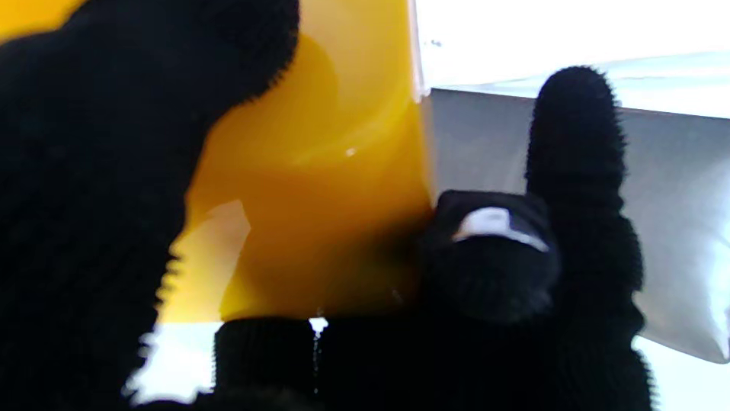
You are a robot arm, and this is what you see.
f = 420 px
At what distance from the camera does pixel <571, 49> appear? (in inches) 11.0in
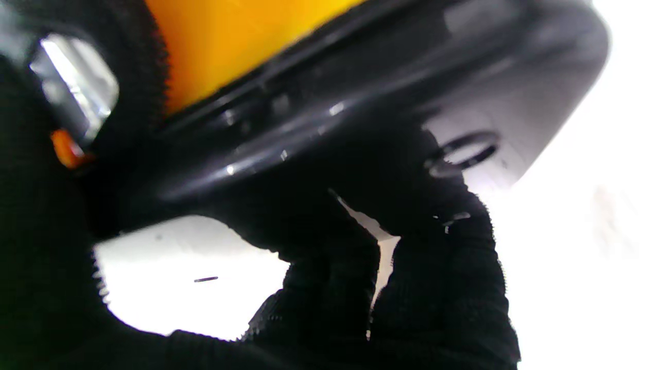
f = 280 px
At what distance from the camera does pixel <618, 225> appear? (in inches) 5.6in
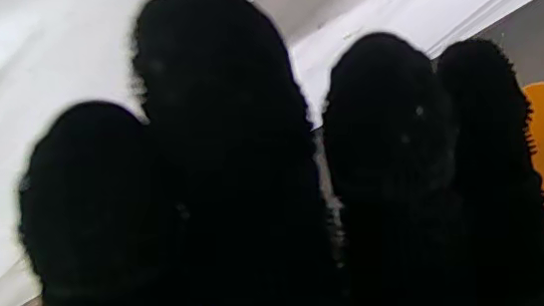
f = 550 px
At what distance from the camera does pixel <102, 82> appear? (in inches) 9.2in
